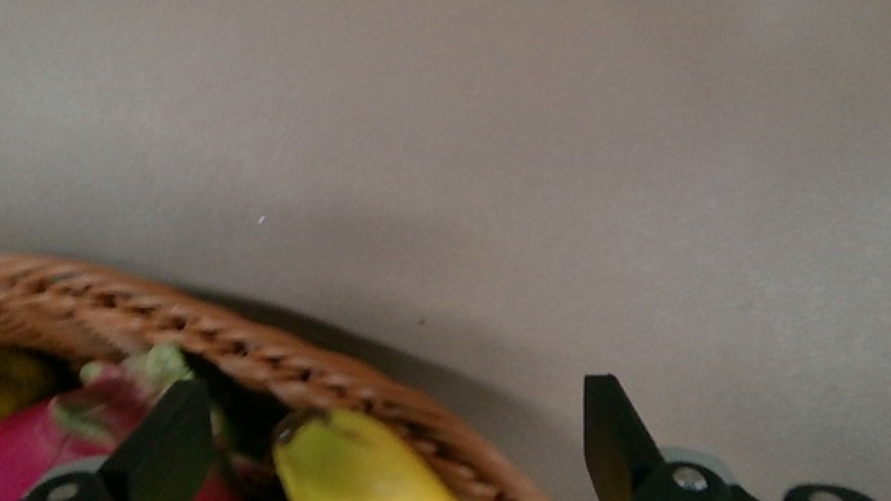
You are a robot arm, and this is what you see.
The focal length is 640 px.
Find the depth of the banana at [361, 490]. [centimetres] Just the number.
16.6
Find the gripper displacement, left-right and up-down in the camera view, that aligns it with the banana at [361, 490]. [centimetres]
left: 1.0, down: 2.8
